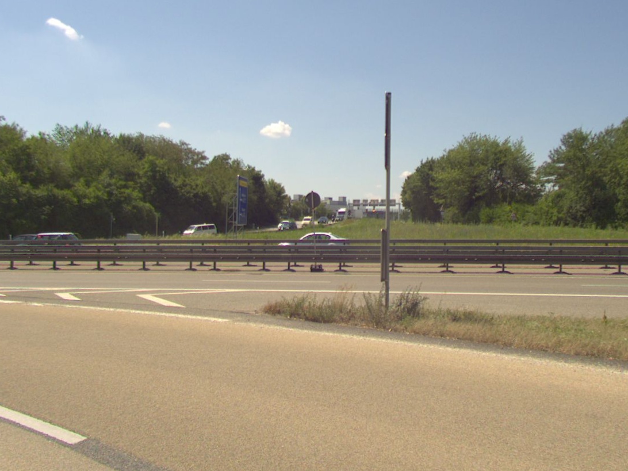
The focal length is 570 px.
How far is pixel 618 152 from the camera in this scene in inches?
2584

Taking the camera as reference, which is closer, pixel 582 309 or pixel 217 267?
pixel 582 309

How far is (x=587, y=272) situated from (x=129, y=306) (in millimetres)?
16493

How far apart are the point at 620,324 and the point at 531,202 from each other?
251 feet

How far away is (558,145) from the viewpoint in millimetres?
72212

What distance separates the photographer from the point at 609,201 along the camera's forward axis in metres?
66.5

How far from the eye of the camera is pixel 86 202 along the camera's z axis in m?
75.4

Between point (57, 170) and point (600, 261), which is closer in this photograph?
point (600, 261)

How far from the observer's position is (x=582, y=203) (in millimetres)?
68231

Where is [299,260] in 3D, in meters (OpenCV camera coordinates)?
(-0.52, 0.92, 21.76)

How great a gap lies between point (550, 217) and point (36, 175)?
218ft

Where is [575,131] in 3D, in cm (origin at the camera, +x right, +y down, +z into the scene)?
(3214, -1248, 7013)

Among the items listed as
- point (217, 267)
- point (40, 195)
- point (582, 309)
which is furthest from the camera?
point (40, 195)

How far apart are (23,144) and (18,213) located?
10459 millimetres

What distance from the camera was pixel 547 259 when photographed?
2029 cm

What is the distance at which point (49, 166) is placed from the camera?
252 feet

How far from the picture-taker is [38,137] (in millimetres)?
77917

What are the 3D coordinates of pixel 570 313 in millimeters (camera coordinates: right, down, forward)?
(3969, 1168, 8893)

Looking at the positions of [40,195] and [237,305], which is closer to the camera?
[237,305]

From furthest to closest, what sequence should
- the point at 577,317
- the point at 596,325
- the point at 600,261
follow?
the point at 600,261
the point at 577,317
the point at 596,325

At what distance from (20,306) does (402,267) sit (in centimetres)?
1497

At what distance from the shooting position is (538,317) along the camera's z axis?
8.08 m

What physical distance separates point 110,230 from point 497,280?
6913 centimetres
